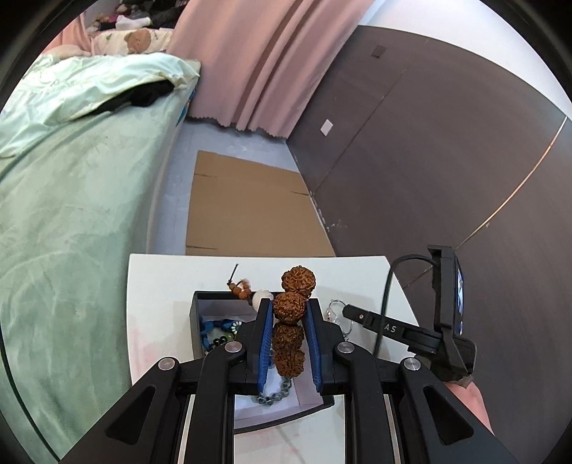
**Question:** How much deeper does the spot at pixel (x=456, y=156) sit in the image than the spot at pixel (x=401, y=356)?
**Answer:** 0.254 m.

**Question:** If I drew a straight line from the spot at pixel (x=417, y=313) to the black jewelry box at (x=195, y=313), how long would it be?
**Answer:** 0.753 m.

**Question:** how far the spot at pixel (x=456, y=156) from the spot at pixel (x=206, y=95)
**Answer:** 1.404 m.

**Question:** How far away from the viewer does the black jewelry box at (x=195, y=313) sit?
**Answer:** 0.152 m.

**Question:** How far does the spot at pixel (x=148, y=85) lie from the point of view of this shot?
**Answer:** 0.371 m.

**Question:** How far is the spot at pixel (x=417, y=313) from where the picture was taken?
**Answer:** 0.657 m.

